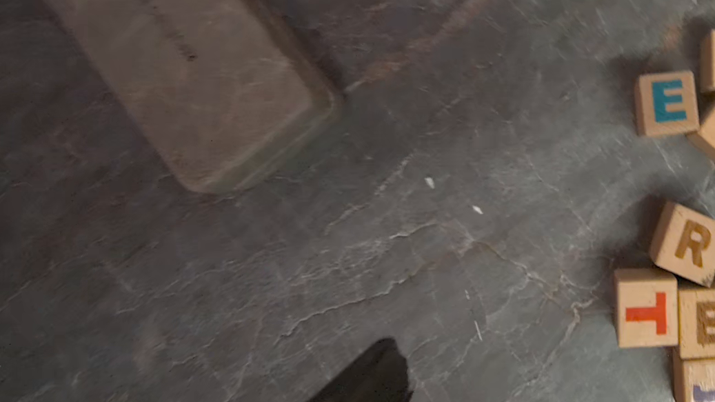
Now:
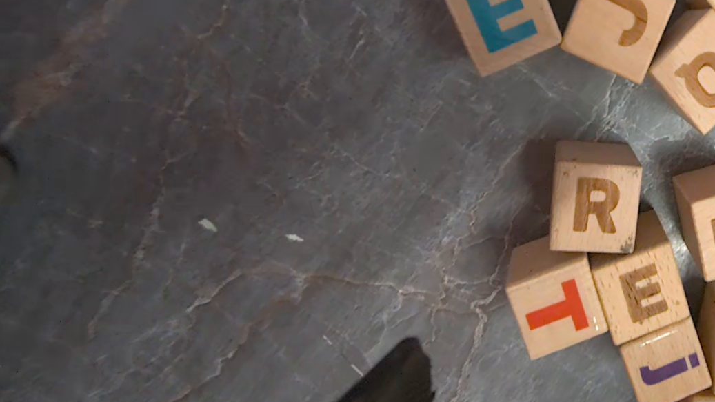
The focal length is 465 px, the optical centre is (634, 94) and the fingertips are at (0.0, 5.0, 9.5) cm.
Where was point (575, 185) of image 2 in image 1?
[684, 223]
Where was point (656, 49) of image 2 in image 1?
out of view
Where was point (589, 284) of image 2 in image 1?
[674, 301]
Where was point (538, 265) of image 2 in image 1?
[641, 275]
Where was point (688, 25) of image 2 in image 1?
out of view
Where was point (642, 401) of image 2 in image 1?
out of view
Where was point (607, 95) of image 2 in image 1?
[706, 180]
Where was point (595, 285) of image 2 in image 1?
[678, 303]
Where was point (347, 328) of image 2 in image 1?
[483, 290]
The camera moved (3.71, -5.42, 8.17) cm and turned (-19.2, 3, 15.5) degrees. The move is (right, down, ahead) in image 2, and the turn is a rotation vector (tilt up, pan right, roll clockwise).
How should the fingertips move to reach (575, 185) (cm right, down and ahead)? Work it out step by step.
Same point in image 1: (684, 223)
Lens distortion: small
Corrected for the turn = (684, 223) rotated by (19.2, -3, -15.5) degrees = (669, 51)
Parallax in y = 51 - 185 = -134 px
Pixels from centre = 51 - 94 = -43 px
Depth = (focal length * move down - pixels from centre * move ahead) / parallax = (465 * (-5.42) - (-43) * 8.17) / (-134) = (-2520.3 - (-351.31)) / (-134) = -2168.99 / (-134) = 16.2 cm
Right of the camera: about -2.0 cm
Down from the camera: about 2.9 cm
Offset = (right, down, depth) - fingertips = (-2.0, 2.9, 16.2) - (0.0, 5.0, 9.5) = (-2.0, -2.1, 6.7) cm
Would the fingertips close on that exact spot? no
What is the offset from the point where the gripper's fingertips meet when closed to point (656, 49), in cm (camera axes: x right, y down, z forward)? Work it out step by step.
Same point in image 1: out of view, so can't triangulate
Depth by eye: about 17.2 cm
Right of the camera: about 0.8 cm
Down from the camera: about -1.5 cm
Offset = (right, down, depth) - fingertips = (0.8, -1.5, 17.2) - (0.0, 5.0, 9.5) = (0.8, -6.5, 7.7) cm
Would the fingertips close on that exact spot? no
